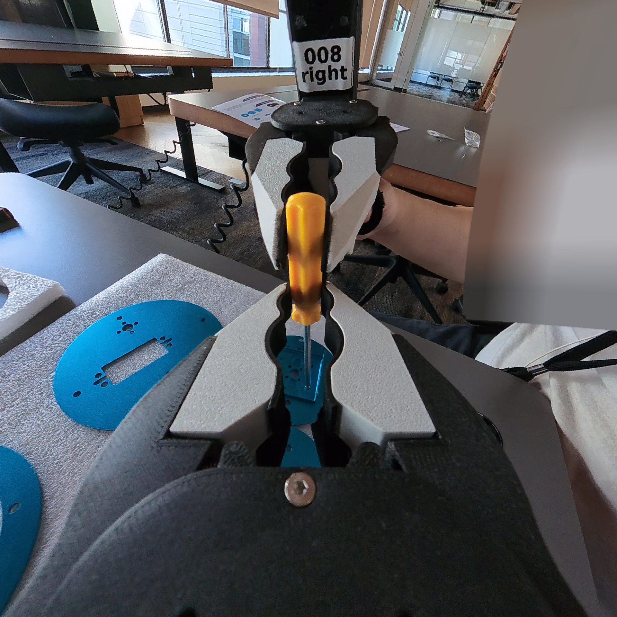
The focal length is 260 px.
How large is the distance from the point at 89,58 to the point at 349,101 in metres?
1.332

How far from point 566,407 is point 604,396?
2.7 cm

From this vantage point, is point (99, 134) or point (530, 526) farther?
point (99, 134)

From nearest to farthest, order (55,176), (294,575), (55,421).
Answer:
(294,575), (55,421), (55,176)

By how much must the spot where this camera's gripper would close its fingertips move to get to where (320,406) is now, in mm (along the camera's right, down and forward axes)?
(10, 89, 45)

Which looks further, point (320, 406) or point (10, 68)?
point (10, 68)

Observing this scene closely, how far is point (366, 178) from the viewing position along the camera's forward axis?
13.0cm

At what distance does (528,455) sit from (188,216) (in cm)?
189.5

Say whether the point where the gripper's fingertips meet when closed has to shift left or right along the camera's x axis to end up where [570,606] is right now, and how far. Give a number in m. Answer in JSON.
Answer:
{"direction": "right", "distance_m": 0.041}

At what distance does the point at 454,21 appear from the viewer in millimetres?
4855

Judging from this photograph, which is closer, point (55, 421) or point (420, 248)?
point (55, 421)

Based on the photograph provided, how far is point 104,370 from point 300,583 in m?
0.220

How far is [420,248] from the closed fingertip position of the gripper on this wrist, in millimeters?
213

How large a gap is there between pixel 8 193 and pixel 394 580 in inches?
22.17

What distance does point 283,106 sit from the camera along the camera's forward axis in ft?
0.619

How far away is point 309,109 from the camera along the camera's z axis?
0.181 metres

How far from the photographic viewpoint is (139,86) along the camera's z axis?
1.160 m

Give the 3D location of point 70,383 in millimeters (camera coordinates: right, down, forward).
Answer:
(-170, 54, 185)

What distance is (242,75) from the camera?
417.3 cm

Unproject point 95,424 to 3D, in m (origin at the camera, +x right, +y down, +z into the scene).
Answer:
(-0.139, 0.076, 0.169)

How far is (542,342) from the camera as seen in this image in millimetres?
263

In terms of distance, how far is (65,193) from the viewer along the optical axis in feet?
1.223

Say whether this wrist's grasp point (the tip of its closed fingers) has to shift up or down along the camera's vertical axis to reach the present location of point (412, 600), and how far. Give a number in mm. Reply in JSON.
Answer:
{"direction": "down", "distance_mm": 57}

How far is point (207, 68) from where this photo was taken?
55.14 inches

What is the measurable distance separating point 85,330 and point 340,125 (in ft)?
0.827

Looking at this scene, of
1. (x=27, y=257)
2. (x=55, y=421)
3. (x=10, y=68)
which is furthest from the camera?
(x=10, y=68)

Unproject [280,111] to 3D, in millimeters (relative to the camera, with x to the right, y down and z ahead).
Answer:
(-20, -138, 182)
